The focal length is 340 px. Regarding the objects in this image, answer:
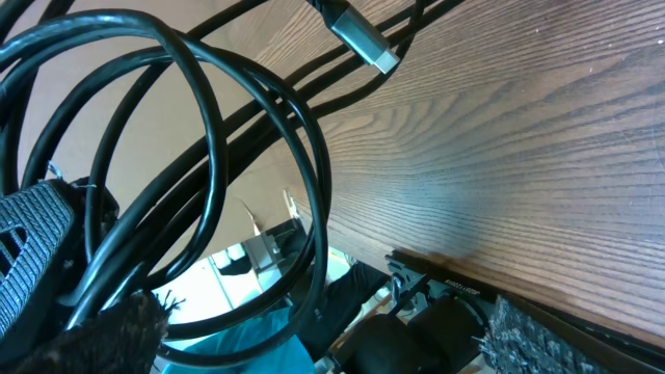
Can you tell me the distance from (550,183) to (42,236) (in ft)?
0.974

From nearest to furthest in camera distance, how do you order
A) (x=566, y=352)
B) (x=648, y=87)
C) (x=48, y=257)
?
1. (x=566, y=352)
2. (x=48, y=257)
3. (x=648, y=87)

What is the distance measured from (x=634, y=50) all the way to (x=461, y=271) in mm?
272

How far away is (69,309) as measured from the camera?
10.1cm

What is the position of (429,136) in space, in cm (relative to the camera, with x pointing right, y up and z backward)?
(10.3, 5.0, -34.6)

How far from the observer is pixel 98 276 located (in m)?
0.096

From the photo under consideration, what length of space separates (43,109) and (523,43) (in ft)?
2.570

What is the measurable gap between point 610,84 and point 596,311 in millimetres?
180

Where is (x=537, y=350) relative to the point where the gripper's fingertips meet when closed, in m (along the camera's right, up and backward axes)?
(0.047, -0.002, 0.020)

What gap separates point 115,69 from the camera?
0.108m

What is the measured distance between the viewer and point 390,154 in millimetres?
418

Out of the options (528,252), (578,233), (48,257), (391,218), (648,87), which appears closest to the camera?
(48,257)

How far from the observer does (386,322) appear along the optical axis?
0.320m

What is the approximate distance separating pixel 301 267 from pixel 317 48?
16.12 inches

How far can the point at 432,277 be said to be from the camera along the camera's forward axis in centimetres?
39.6

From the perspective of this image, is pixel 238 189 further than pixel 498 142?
Yes

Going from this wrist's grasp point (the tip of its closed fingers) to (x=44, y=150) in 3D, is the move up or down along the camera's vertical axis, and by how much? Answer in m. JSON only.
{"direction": "up", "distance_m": 0.046}

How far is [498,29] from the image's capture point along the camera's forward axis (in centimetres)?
24.2

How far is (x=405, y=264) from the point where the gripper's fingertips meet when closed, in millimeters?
383

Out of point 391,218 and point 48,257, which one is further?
point 391,218

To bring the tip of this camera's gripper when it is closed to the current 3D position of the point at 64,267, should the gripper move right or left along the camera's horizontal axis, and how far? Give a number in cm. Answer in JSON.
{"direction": "left", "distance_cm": 7.5}

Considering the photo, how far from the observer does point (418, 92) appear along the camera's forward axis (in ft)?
1.099

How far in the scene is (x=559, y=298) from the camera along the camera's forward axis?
11.47 inches

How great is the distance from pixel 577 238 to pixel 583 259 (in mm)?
18

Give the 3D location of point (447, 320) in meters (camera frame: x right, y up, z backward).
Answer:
(0.117, -0.135, -0.334)

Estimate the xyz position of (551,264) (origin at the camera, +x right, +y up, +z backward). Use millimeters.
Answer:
(188, -67, -284)
